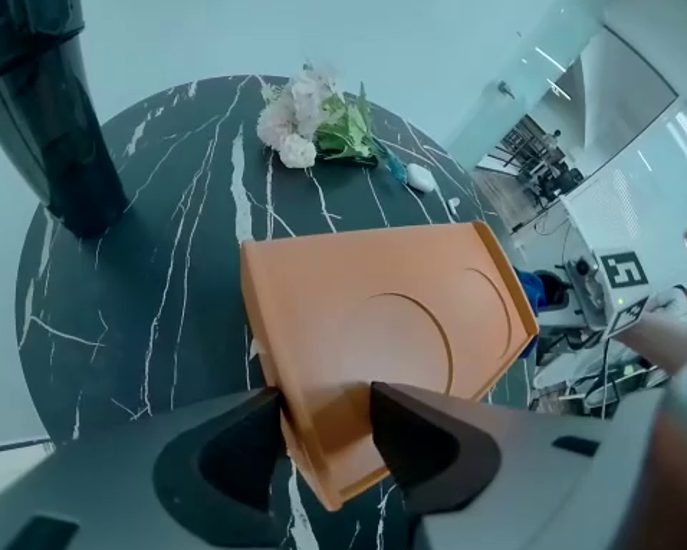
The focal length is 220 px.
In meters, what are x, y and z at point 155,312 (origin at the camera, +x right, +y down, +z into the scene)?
(-0.142, 0.029, 0.130)

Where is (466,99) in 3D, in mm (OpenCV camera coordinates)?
(888, -1226, 1190)

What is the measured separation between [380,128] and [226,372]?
0.50 meters

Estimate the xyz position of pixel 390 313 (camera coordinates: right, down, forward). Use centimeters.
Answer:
(2.8, 2.3, 12.7)

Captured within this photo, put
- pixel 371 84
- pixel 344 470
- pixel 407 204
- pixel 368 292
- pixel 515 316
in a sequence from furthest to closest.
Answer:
pixel 371 84, pixel 407 204, pixel 515 316, pixel 368 292, pixel 344 470

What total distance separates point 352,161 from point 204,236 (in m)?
0.23

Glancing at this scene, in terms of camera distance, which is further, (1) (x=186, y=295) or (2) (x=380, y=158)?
(2) (x=380, y=158)

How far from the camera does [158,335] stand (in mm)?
125

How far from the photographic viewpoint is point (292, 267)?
0.369 feet

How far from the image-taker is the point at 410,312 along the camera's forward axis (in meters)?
0.13

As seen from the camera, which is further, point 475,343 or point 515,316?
point 515,316

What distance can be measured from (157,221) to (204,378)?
14.8 centimetres

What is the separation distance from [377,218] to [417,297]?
0.15 meters

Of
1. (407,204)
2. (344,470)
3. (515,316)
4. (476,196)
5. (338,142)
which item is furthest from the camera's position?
(476,196)

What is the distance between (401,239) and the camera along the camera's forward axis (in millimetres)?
162

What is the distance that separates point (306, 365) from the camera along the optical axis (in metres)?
0.09

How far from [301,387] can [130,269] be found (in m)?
0.17

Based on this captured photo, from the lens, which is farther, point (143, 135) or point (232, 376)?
point (143, 135)

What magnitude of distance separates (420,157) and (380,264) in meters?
0.39

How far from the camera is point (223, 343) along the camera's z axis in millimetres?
143

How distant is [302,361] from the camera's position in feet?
0.31

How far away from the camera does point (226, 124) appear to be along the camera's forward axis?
0.25 metres

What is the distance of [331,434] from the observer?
0.272ft
